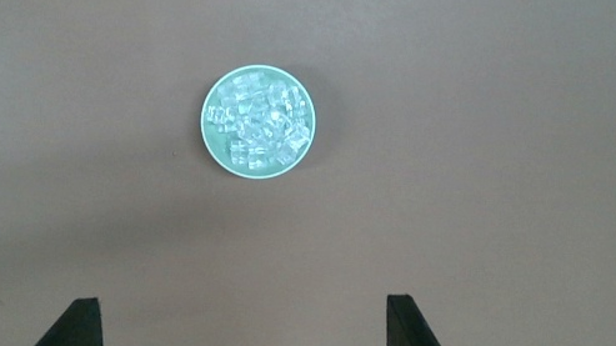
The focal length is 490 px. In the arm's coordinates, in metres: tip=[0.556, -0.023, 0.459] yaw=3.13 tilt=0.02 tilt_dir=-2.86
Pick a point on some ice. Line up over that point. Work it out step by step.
Ice: pixel (260, 119)
Where the gripper would land: (257, 140)
Gap right in the image ~ 0.004 m
Gap up in the image ~ 0.026 m
Image right, in the arm's axes = (cos(yaw), sin(yaw)) = (cos(3.13), sin(3.13)) = (-1.000, 0.012)
Image up, in the arm's axes = (-sin(yaw), cos(yaw)) = (-0.012, -1.000)
Move = gap right * image right + gap up * image up = 0.004 * (-1.000, 0.012) + 0.026 * (-0.012, -1.000) = (-0.004, -0.026) m
Goal = tip + move = (0.556, -0.023) + (-0.004, -0.026) = (0.552, -0.049) m
Distance to move = sqrt((-0.004)**2 + (-0.026)**2) = 0.026 m
Lined up already (within 0.02 m)? 0.026 >= 0.02, so no
